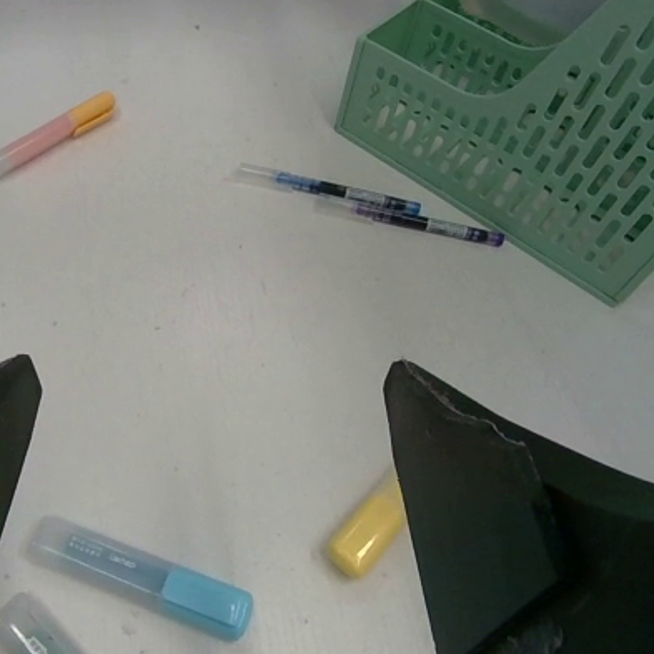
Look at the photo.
**If the image were flipped left-to-right, on which side of the yellow highlighter near (373, 526) would the blue highlighter near (198, 601) be, left or right?**
Right.

**Viewed from the camera, which direction does the yellow highlighter near (373, 526) move if it trades places with the blue highlighter near (198, 601): left or right?**
Left.

